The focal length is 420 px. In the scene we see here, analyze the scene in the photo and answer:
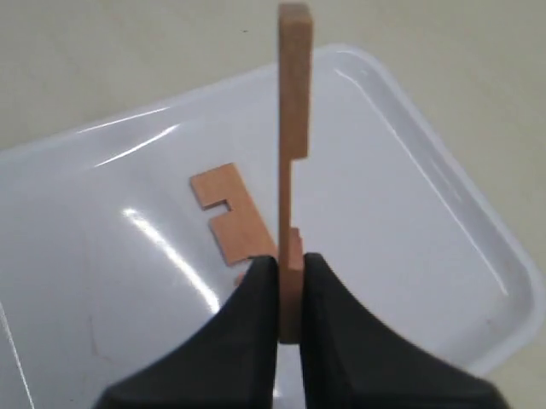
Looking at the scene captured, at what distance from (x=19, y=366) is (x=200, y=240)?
9.1 centimetres

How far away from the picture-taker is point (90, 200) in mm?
210

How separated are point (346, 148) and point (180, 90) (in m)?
0.104

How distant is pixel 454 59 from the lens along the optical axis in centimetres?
29.5

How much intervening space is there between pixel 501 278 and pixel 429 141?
0.085 metres

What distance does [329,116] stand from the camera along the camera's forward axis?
0.255 metres

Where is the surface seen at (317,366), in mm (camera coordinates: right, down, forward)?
(8, 31, 74)

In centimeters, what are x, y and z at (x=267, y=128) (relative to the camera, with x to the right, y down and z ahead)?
(-0.3, -3.5, 24.4)

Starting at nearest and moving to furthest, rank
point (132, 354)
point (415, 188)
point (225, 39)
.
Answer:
1. point (132, 354)
2. point (415, 188)
3. point (225, 39)

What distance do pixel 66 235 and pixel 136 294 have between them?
0.145 ft

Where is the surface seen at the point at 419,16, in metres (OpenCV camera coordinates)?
(0.107, -0.124, 0.307)

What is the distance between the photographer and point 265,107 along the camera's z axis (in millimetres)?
250

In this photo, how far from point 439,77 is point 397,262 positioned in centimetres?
13.9

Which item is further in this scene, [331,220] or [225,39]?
[225,39]

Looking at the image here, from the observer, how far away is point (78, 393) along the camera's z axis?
17.6 centimetres

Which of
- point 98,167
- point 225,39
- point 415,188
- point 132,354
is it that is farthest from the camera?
point 225,39

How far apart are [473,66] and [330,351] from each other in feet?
0.935

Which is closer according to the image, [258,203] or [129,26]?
[258,203]

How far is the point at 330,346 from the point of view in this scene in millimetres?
69

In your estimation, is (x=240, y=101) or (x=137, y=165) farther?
(x=240, y=101)

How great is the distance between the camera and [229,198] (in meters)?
0.215

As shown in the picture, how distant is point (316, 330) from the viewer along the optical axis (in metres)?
0.078

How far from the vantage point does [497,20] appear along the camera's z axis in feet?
1.048
